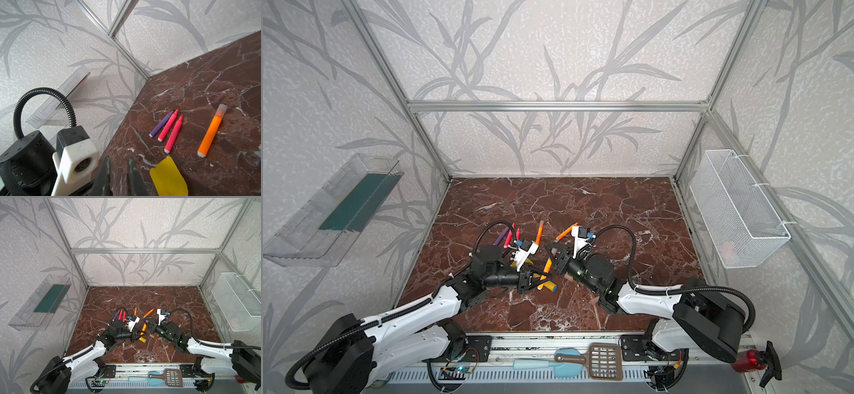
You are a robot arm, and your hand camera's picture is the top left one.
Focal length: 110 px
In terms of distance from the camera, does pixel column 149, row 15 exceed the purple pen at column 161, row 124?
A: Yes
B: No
A: Yes

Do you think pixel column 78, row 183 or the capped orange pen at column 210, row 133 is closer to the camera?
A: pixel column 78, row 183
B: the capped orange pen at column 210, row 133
A: pixel column 78, row 183

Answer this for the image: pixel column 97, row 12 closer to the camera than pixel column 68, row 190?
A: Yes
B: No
B: No

